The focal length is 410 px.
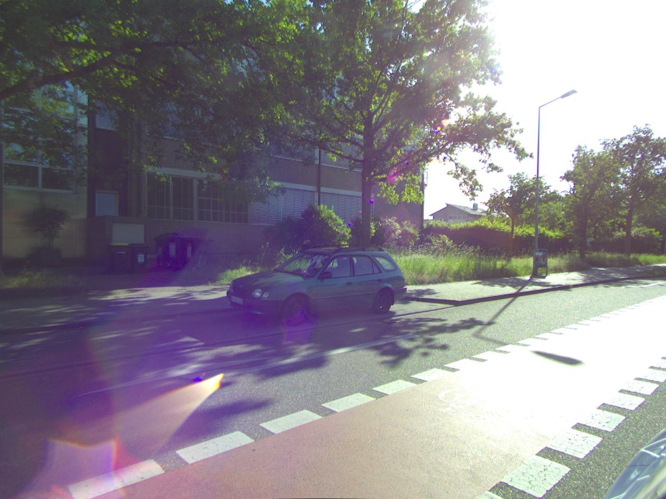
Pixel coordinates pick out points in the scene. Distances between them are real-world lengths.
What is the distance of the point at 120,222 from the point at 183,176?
566 cm

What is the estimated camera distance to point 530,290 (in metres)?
13.8

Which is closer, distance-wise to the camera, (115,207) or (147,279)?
(147,279)

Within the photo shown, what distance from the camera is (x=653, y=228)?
5630cm

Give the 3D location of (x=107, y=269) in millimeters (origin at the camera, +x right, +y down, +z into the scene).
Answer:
(-8001, 672, 14472)

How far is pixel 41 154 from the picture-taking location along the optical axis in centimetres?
1593

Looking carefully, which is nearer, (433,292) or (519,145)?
(433,292)

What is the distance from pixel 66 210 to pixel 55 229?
0.78 metres

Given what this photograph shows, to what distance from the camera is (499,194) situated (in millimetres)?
24626

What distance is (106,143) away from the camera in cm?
1780

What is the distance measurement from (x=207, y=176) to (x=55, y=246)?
36.4 ft

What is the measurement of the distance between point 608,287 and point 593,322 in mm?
9285

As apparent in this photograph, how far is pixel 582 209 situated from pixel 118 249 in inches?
1273

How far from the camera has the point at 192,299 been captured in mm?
9444

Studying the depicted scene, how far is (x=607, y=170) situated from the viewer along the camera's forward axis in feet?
124

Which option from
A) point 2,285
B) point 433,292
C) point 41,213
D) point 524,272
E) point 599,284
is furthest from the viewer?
point 524,272

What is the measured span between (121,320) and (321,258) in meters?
4.35

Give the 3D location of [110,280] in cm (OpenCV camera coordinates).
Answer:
(-649, 87, 1189)

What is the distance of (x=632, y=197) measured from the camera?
37.1 m

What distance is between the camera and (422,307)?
33.5ft

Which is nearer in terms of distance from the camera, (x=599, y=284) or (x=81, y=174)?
(x=81, y=174)

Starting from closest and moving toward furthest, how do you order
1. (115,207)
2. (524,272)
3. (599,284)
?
(599,284), (115,207), (524,272)

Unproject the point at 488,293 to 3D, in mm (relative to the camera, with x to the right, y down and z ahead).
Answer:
(4615, 1259, 12388)
